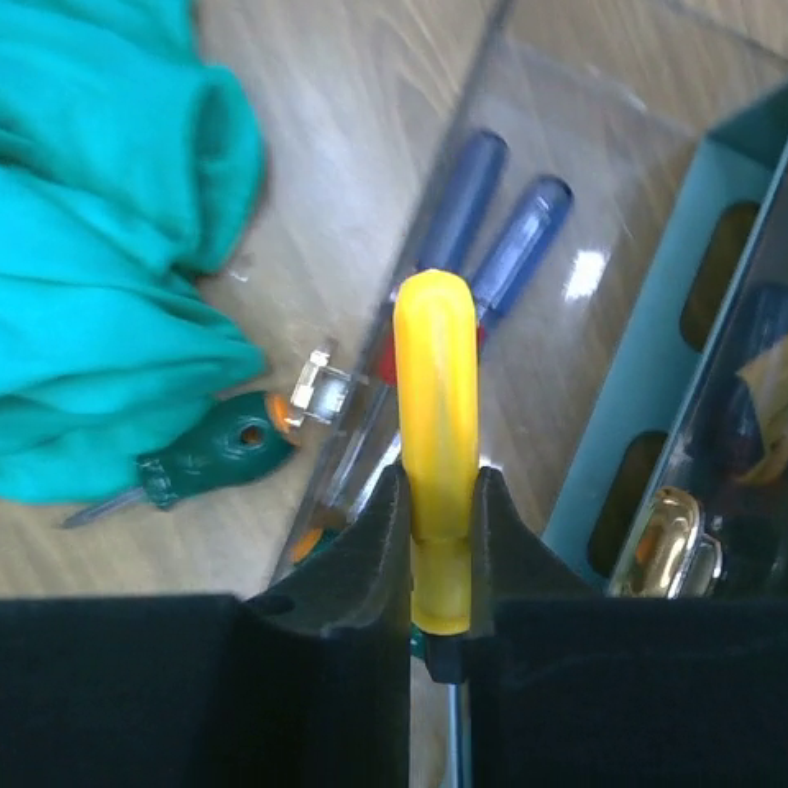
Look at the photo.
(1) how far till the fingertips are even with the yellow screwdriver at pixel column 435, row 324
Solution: 0.9 cm
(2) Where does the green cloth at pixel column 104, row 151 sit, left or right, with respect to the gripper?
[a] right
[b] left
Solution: [b] left
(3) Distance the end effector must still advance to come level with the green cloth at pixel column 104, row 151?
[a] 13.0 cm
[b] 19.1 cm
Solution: [a] 13.0 cm
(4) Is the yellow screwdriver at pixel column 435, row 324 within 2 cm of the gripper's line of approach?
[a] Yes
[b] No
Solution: [b] No
